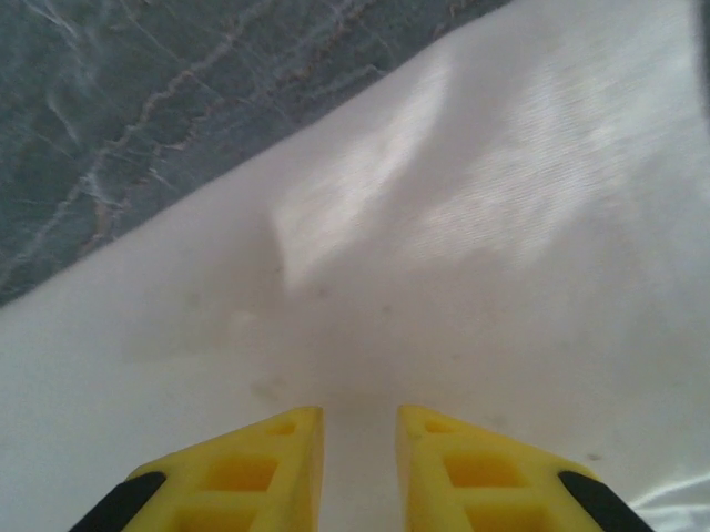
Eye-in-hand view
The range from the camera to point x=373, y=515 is 0.110m.
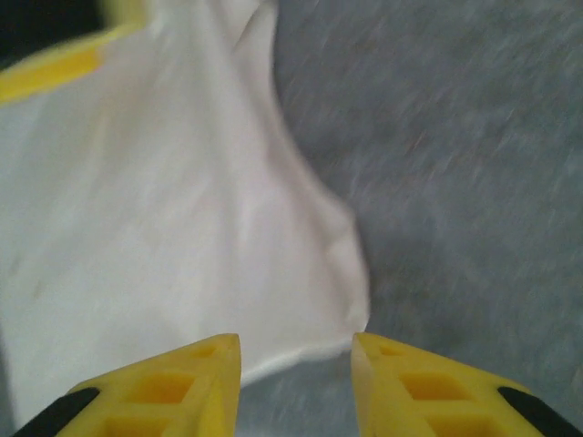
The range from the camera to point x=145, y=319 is 0.228m.
